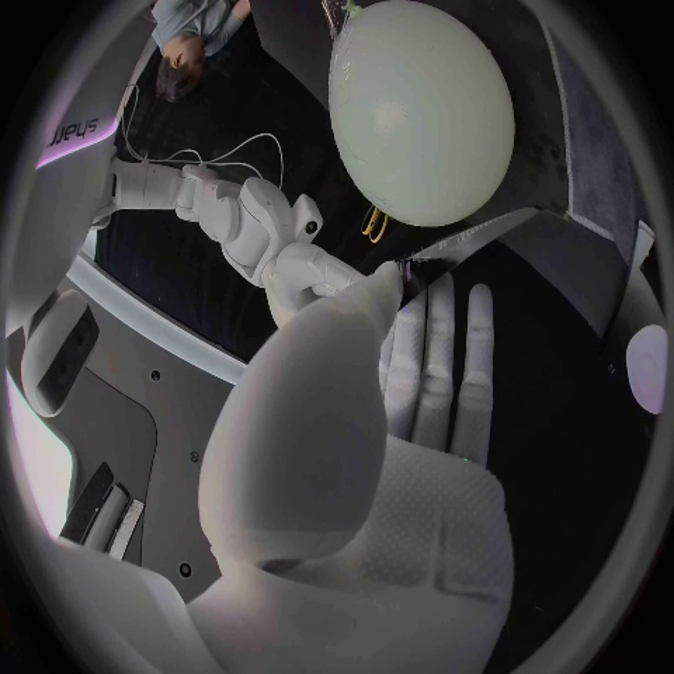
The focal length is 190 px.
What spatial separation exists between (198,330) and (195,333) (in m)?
0.033

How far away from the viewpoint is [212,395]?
4.241ft

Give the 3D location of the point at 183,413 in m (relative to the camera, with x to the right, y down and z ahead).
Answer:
(-1.115, 0.434, 1.057)

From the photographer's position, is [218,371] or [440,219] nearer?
[440,219]

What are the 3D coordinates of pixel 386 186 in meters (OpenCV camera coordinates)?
(0.033, -0.085, 0.114)

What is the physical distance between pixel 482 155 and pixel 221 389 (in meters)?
1.723

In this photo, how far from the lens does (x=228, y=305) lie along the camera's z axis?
131.8 cm

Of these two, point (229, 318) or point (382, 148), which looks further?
point (229, 318)

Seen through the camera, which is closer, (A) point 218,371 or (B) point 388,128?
(B) point 388,128

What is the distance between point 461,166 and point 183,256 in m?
1.509

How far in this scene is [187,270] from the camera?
1.068 meters

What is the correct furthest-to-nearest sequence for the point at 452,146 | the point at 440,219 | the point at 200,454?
the point at 200,454 → the point at 440,219 → the point at 452,146

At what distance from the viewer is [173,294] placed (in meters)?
1.131

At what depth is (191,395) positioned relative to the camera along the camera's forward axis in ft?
3.799

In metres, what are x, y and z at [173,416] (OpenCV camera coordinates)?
(-1.156, 0.439, 0.992)

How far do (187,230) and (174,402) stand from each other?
3.109ft

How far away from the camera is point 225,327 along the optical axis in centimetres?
142.9

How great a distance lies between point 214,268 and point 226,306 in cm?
27.2

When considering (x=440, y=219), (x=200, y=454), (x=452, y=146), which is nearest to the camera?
(x=452, y=146)

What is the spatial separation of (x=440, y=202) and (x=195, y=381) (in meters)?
1.667

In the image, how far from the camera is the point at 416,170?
0.098m

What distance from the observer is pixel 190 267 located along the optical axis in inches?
41.87

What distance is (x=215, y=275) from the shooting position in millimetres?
1156
